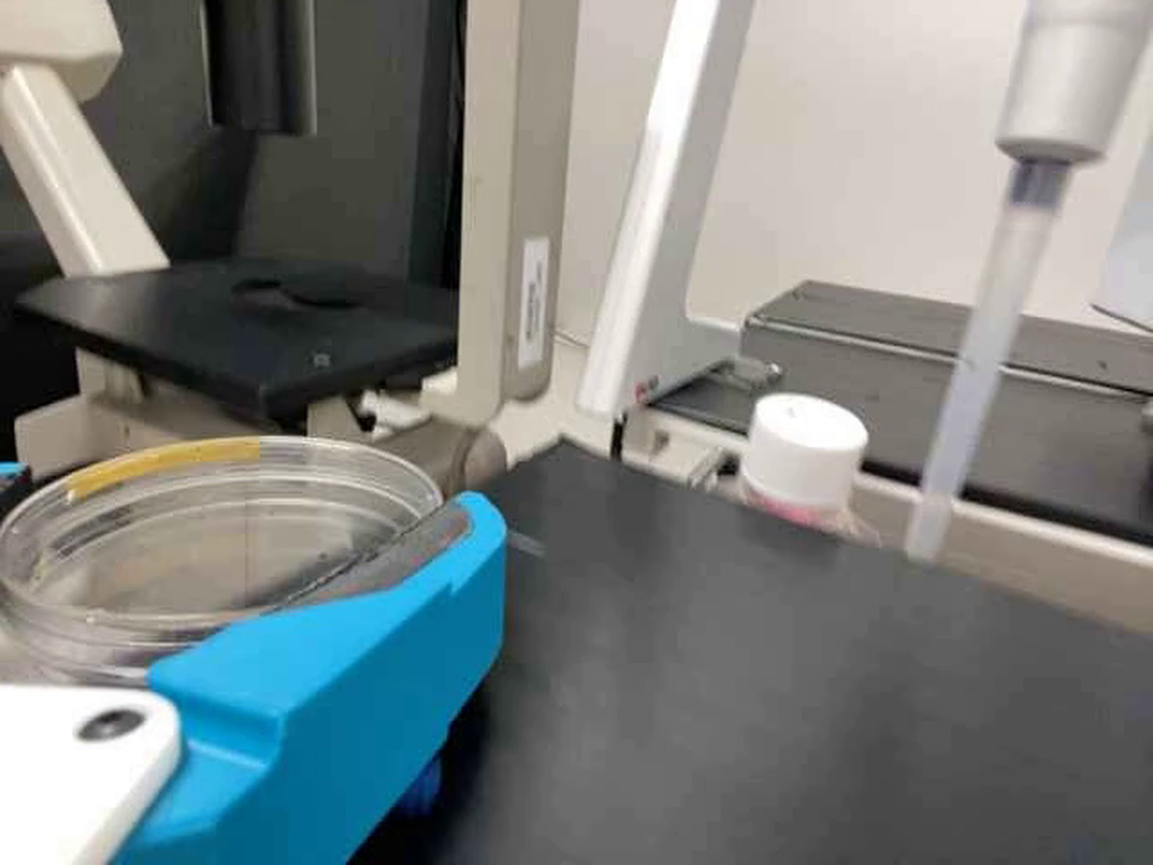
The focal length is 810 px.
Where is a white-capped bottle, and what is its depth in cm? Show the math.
Pixel: (806, 456)
Edge pixels: (745, 446), (857, 472)
Size in the image = √((857 − 745)² + (472 − 446)²) = 115 px
Physical size ≈ 3.8 cm
Depth = focal length × physical size ÷ size in the image = 810 × 3.8 ÷ 115 = 26.8 cm
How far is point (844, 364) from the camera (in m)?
0.485
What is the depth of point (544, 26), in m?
0.280
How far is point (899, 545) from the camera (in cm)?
31.5
